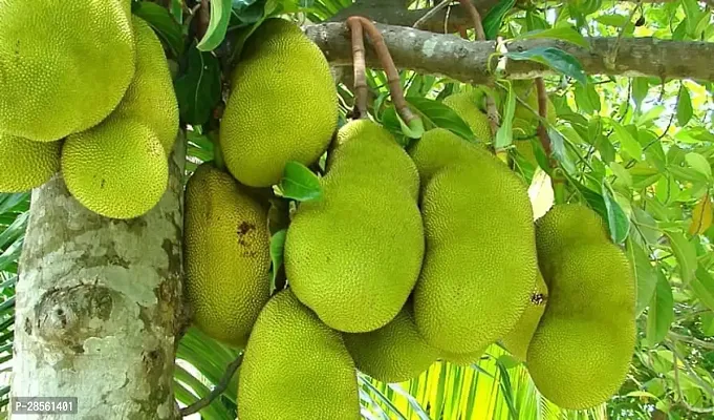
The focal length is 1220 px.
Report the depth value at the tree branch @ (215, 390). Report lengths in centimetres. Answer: 229
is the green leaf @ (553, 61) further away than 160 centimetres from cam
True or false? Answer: true
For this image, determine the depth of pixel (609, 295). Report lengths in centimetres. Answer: 226
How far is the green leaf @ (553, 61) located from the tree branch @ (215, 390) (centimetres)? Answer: 87
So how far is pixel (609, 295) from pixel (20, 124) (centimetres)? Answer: 110
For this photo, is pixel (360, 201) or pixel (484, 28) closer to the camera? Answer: pixel (360, 201)
